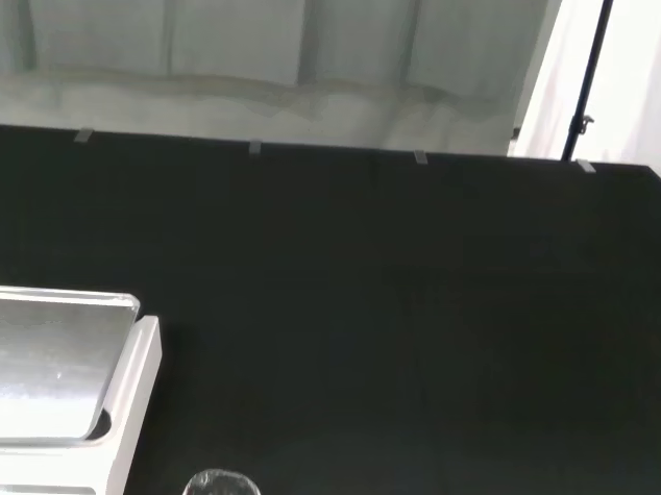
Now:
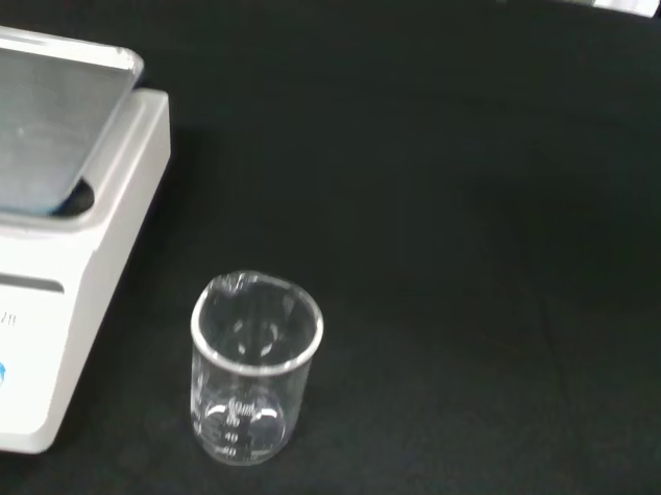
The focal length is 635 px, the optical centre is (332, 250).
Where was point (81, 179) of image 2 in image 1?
[103, 410]
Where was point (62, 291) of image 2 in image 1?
[94, 493]
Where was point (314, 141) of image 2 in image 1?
[271, 327]
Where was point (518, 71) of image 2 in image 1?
[434, 239]
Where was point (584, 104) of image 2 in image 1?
[485, 264]
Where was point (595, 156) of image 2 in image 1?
[491, 312]
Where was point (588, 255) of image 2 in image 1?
[479, 403]
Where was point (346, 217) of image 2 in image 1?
[295, 392]
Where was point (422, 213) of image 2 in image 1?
[353, 381]
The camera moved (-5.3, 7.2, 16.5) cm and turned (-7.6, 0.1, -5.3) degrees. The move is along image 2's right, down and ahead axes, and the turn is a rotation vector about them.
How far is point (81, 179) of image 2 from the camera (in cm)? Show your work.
In image 1: (103, 410)
Lens distortion: small
Without the rotation = (103, 410) rotated by (7.6, -0.1, 5.3) degrees = (97, 302)
Disparity in y = 302 - 179 = 123 px
Pixels from centre = 302 - 250 = 52 px
Depth = (focal length * move down - pixels from centre * move ahead) / disparity = (635 * 7.2 - 52 * 16.5) / 123 = (4572 - 858) / 123 = 3714 / 123 = 30.2 cm
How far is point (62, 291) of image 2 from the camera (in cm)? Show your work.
In image 1: (94, 493)
Lens distortion: small
Without the rotation = (94, 493) rotated by (7.6, -0.1, 5.3) degrees = (85, 379)
Disparity in y = 379 - 291 = 88 px
Pixels from centre = 379 - 250 = 129 px
Depth = (focal length * move down - pixels from centre * move ahead) / disparity = (635 * 7.2 - 129 * 16.5) / 88 = (4572 - 2128.5) / 88 = 2443.5 / 88 = 27.8 cm
